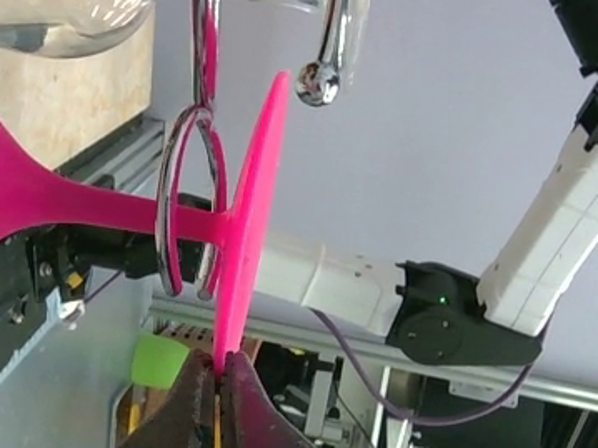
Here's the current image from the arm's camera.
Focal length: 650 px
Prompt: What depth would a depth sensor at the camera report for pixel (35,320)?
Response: 23.5 inches

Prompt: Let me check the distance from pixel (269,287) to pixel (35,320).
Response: 9.0 inches

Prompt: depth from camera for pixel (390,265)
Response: 25.5 inches

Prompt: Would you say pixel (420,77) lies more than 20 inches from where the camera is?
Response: yes

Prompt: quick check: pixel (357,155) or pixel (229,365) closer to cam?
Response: pixel (229,365)

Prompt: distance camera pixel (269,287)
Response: 25.0 inches

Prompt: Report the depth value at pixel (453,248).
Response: 37.7 inches

